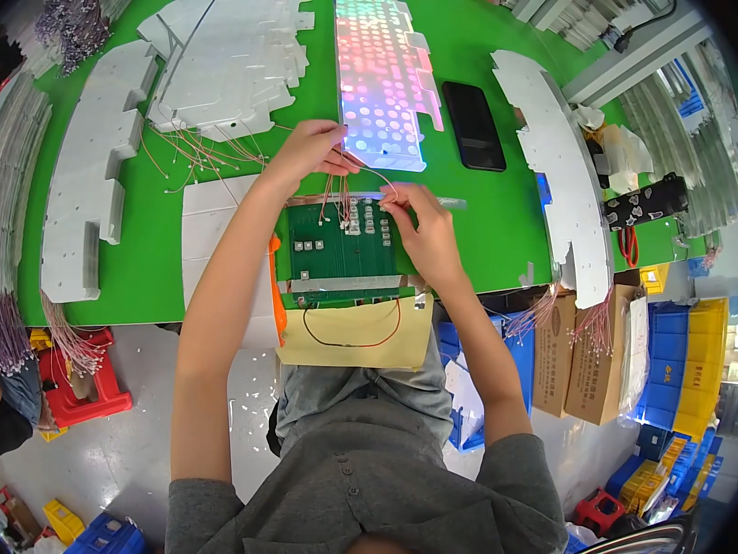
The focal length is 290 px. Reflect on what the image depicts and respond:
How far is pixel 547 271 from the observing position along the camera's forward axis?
0.378 m

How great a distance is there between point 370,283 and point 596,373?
89.4 centimetres

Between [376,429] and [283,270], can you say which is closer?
[283,270]

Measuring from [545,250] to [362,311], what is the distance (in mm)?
296

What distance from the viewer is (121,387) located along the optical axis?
76.2cm

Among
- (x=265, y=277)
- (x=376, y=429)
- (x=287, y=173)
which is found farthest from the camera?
(x=376, y=429)

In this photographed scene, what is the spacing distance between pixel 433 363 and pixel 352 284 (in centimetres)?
23.7

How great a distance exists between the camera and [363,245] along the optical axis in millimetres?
323

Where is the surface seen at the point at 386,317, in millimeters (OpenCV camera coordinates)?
(20, 46, 326)

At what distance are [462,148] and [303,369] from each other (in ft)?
1.412

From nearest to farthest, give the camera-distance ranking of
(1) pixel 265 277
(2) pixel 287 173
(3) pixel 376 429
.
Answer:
1. (2) pixel 287 173
2. (1) pixel 265 277
3. (3) pixel 376 429

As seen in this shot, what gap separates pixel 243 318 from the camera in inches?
10.60

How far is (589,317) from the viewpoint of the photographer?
0.401 m

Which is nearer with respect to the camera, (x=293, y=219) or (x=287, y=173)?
(x=287, y=173)

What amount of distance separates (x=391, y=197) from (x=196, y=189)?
242 mm

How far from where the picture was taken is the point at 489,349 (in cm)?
31.6

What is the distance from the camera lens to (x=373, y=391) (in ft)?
1.472

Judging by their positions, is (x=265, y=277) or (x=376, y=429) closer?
(x=265, y=277)

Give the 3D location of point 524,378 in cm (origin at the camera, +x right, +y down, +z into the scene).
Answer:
(65.1, 41.5, 100.0)

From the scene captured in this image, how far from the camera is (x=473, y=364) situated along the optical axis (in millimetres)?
334

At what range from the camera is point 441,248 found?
0.946 feet

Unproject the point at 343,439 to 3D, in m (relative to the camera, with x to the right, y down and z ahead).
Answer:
(-0.032, 0.221, 0.343)

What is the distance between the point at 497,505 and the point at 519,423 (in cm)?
15.2
